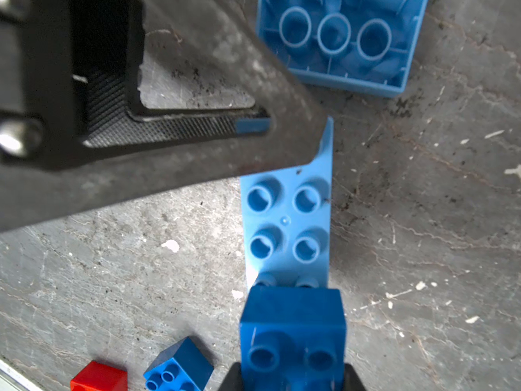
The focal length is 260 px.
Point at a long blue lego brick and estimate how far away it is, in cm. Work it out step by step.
Pixel: (293, 324)
Endpoints: (241, 372), (343, 372)
Span in the image = 343 - 241 = 102 px
True span: about 3.1 cm
Depth = focal length * true span / span in the image = 260 * 3.1 / 102 = 7.9 cm
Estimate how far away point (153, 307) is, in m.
0.187
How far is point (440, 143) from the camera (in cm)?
13.1
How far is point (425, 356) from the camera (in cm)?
16.8
